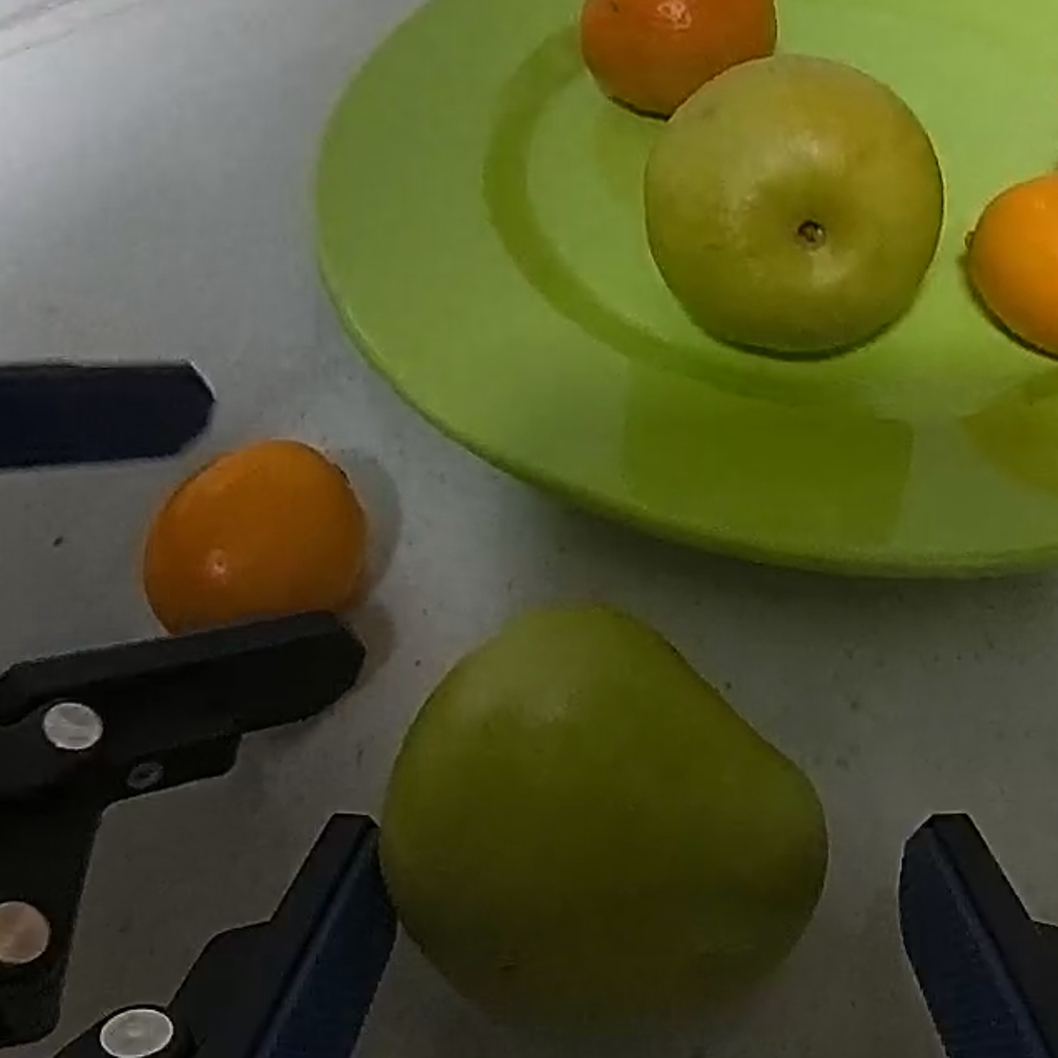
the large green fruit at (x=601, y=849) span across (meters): 0.045
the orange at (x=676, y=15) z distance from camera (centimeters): 19.1
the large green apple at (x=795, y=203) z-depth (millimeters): 144
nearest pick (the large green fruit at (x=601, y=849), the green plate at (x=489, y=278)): large green fruit
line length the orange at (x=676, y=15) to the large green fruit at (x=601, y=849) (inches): 6.7
